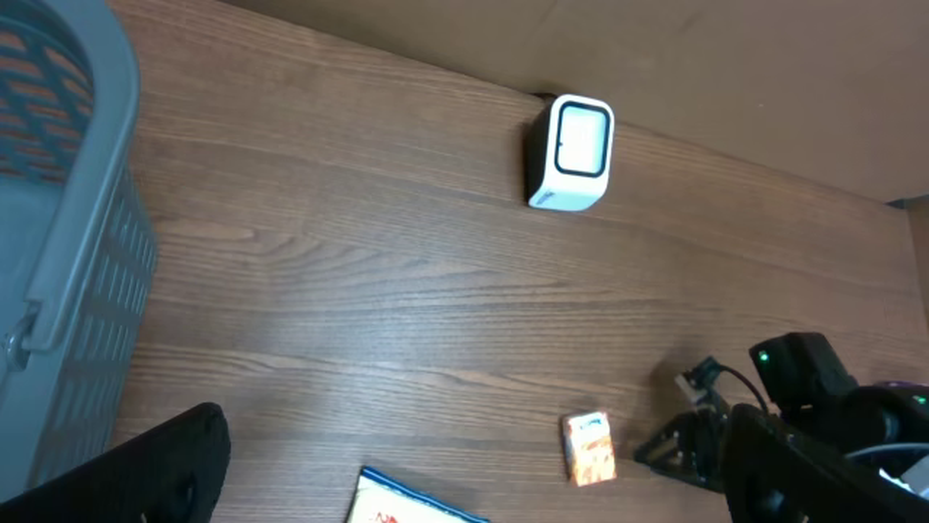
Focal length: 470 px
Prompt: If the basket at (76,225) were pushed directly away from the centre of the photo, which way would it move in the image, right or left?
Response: left

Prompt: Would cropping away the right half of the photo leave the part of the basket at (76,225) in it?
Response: yes

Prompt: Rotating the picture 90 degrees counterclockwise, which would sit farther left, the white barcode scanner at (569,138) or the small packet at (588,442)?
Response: the white barcode scanner

